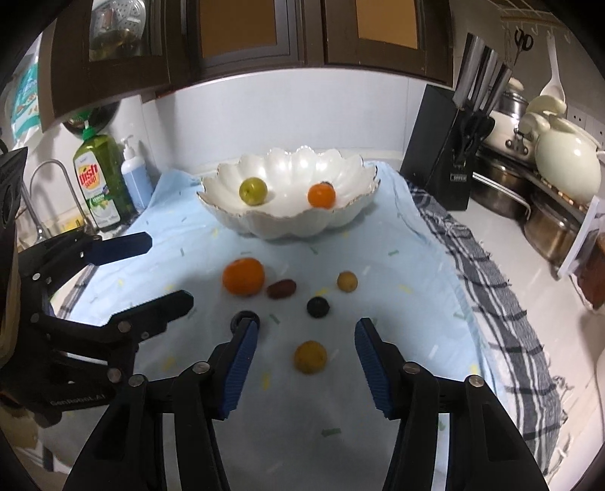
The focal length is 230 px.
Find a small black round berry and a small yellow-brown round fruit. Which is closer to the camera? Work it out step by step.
Small black round berry: pixel (318, 307), depth ≈ 22.0 cm
Small yellow-brown round fruit: pixel (310, 357), depth ≈ 17.3 cm
Compare the depths: 17.3 < 22.0
Closer: small yellow-brown round fruit
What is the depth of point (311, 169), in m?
0.441
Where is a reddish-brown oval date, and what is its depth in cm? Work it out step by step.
Pixel: (281, 289)
Edge pixels: (267, 294), (296, 284)
Size in the image = √((296 - 267)² + (294 - 284)²) = 31 px
True size ≈ 3.3 cm
Depth = focal length × true size / size in the image = 230 × 3.3 / 31 = 24.5 cm
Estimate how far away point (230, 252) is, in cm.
30.2
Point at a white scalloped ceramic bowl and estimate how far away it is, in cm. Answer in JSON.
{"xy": [340, 215], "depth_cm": 27.2}
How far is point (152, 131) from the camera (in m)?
0.378
